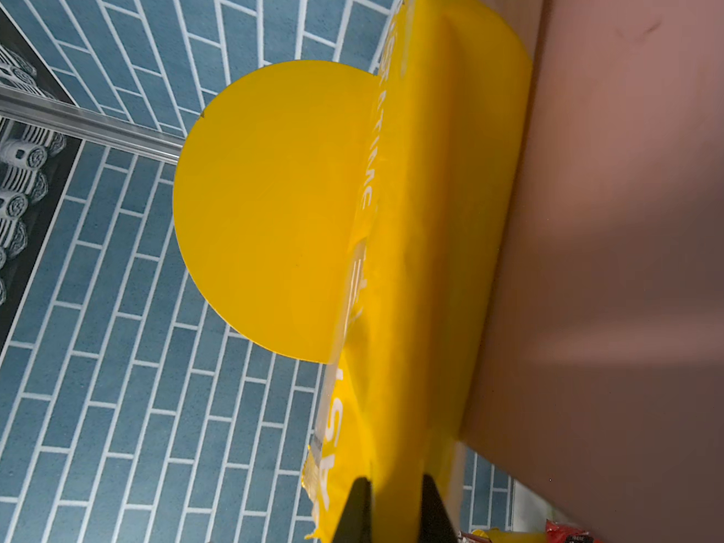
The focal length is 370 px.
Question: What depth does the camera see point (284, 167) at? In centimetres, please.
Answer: 26.1 cm.

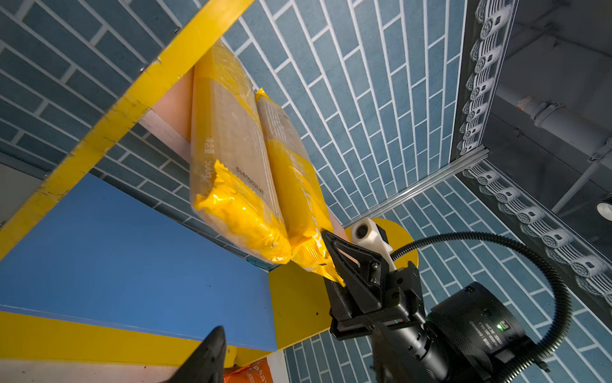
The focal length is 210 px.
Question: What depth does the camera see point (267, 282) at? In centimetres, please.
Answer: 63.4 cm.

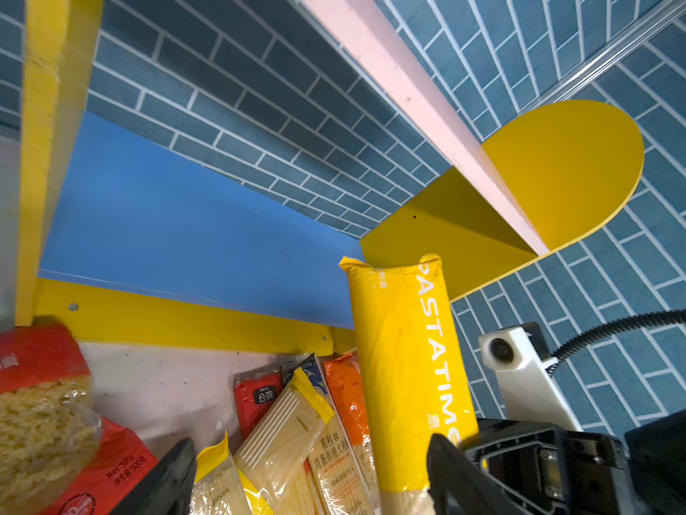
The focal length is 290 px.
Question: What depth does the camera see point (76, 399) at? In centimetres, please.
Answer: 24.8 cm.

